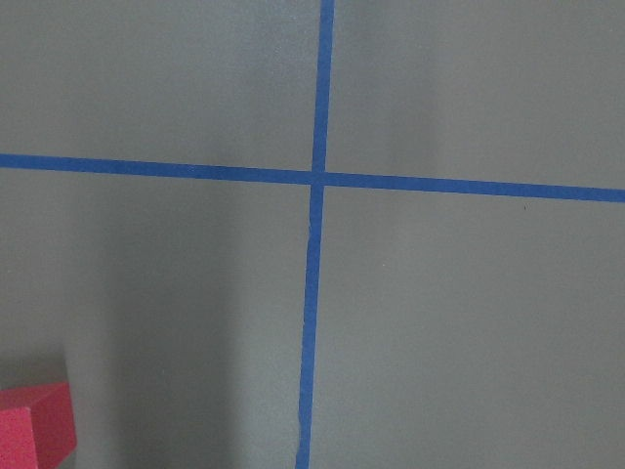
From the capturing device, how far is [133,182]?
330 mm

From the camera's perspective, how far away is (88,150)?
1.076 feet

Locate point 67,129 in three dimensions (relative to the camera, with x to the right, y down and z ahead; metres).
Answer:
(-0.178, -0.075, 0.327)

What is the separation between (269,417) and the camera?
1.098 feet

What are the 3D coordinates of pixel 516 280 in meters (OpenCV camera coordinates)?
(0.154, 0.036, 0.341)

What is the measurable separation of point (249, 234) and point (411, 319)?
13.7cm

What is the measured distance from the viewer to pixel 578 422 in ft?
1.132

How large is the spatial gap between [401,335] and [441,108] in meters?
0.173

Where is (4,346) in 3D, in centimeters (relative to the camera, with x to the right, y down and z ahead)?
(-22.5, 8.3, 32.7)

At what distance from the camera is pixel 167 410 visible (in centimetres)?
33.2

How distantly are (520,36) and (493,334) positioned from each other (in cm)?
22.6

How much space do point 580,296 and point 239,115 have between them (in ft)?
0.958

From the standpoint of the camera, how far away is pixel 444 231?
0.339m

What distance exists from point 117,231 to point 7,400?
0.433 ft

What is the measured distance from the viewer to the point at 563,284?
0.343 metres

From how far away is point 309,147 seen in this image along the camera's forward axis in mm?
334

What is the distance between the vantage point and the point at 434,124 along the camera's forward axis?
1.107 feet

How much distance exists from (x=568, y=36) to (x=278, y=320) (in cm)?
30.7
